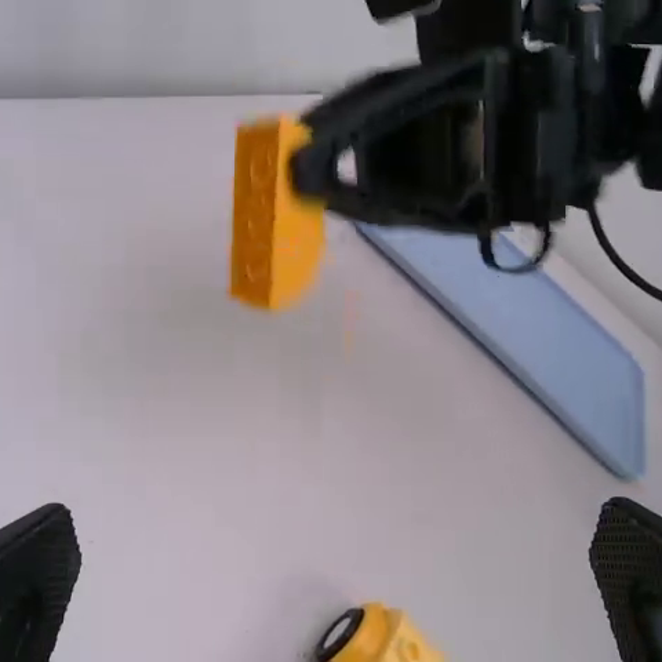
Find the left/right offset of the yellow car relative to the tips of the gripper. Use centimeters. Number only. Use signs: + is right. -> 1.6
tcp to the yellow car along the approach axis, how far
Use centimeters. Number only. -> 7.6
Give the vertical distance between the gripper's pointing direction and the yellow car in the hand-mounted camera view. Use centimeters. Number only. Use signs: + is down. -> 13.8
